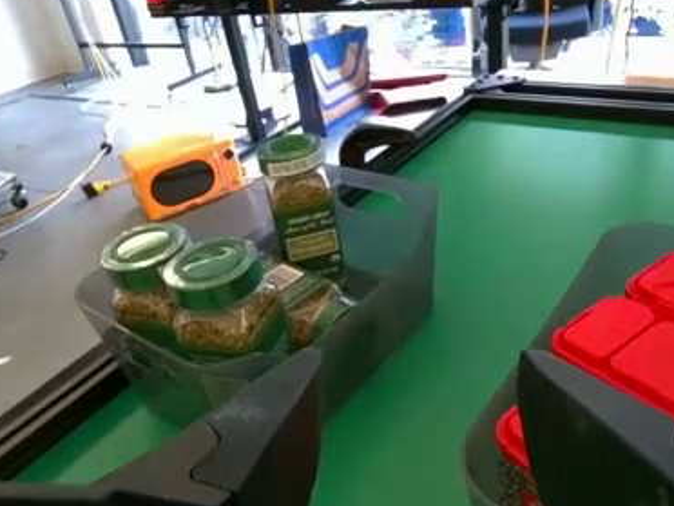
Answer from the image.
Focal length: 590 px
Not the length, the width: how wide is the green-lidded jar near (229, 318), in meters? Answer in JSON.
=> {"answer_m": 0.049}
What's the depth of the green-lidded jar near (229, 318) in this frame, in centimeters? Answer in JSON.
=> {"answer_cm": 28.3}
